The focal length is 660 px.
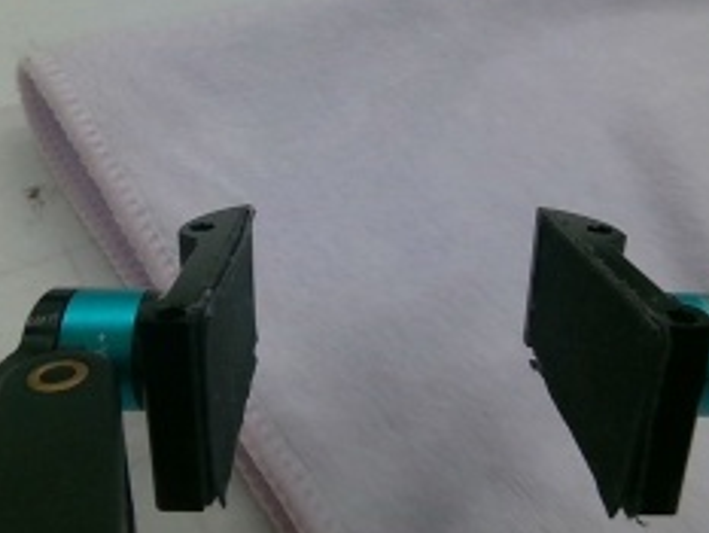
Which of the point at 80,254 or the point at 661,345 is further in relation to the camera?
the point at 80,254

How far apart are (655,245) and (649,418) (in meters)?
0.120

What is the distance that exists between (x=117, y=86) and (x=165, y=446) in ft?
0.372

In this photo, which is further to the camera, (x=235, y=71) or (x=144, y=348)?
(x=235, y=71)

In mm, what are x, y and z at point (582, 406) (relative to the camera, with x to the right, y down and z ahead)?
(29, 18, 87)

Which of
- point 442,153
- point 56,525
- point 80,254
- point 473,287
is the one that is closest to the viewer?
point 56,525

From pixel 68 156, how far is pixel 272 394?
0.235 feet

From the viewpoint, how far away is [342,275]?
151mm

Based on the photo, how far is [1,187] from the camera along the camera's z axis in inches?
5.63

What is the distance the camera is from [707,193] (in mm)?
196

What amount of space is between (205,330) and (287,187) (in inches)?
3.69

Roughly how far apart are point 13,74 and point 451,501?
146 millimetres

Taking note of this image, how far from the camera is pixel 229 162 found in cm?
15.9

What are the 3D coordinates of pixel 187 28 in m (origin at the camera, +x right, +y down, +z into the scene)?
(-0.045, -0.064, 0.174)

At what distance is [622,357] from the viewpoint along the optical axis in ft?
0.257

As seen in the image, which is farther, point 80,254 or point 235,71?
point 235,71

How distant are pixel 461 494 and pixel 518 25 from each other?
6.21 inches

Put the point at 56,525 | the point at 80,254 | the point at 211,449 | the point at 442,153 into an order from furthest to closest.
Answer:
the point at 442,153
the point at 80,254
the point at 211,449
the point at 56,525

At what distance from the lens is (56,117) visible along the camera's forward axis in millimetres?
148

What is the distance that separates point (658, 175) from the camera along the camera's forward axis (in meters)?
0.196

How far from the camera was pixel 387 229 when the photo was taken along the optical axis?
0.162 meters

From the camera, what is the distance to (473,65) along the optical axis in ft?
0.669

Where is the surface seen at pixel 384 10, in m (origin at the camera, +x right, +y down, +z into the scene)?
(0.009, -0.079, 0.200)
